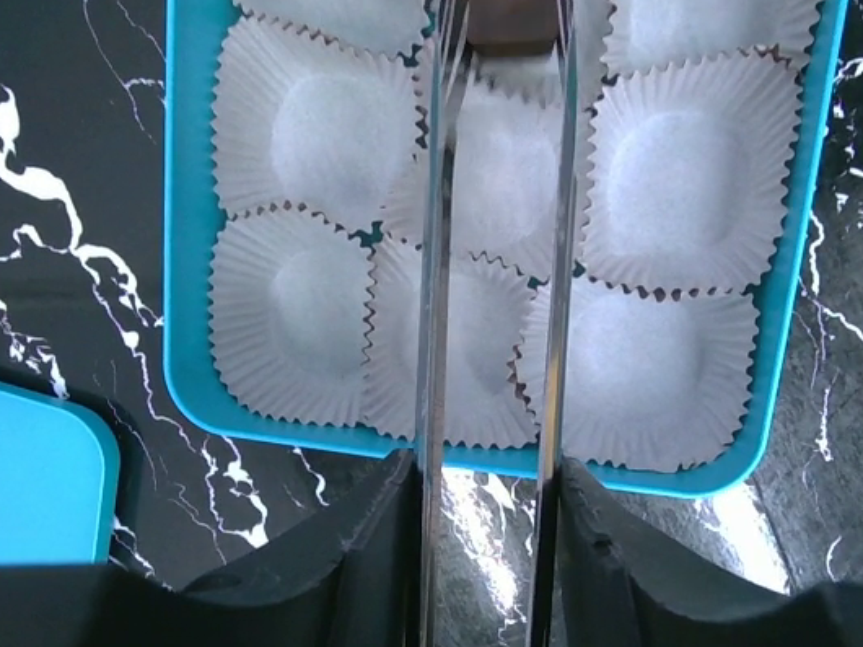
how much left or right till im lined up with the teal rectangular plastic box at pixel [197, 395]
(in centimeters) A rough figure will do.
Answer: 10 left
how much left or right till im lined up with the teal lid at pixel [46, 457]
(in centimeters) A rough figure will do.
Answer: 19 left
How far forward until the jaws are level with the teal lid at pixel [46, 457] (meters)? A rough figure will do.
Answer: 0.07
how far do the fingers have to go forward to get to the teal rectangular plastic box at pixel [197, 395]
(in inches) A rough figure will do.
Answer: 2
